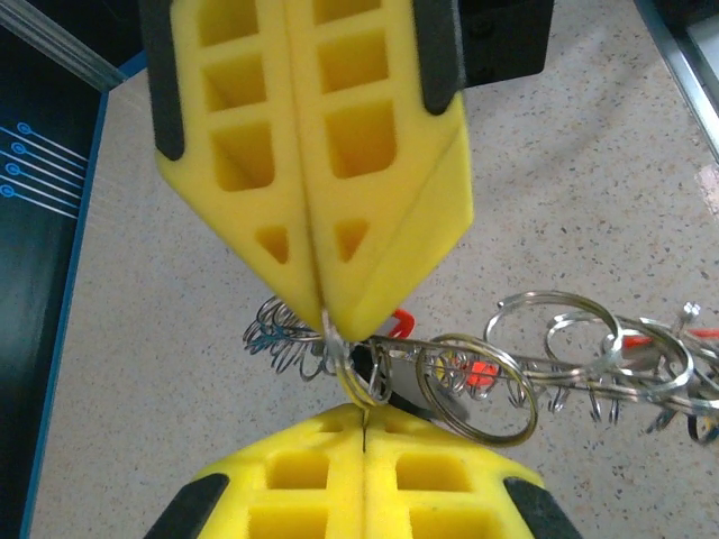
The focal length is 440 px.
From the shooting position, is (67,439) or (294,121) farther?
(67,439)

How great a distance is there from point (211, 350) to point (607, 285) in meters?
0.353

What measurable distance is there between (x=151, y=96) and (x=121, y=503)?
48.7cm

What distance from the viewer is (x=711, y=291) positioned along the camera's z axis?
25.8cm

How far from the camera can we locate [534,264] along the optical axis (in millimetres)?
313

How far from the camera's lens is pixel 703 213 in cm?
27.3

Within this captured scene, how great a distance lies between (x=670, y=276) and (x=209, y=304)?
40.0 cm

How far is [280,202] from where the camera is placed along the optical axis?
66mm

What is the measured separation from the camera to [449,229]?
7.8cm

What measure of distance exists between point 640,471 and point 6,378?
0.669 meters

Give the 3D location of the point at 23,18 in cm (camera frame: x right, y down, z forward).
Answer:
(-51.1, -38.0, 65.9)

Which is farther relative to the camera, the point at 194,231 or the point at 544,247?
the point at 194,231

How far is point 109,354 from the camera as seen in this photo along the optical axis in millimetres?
514

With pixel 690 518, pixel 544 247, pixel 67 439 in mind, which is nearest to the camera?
pixel 690 518

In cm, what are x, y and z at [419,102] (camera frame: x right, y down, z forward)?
(0.9, -2.4, 6.2)

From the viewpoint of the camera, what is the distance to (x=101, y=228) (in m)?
0.614

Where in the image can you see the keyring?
(357, 383)

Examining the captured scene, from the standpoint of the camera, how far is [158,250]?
531 millimetres
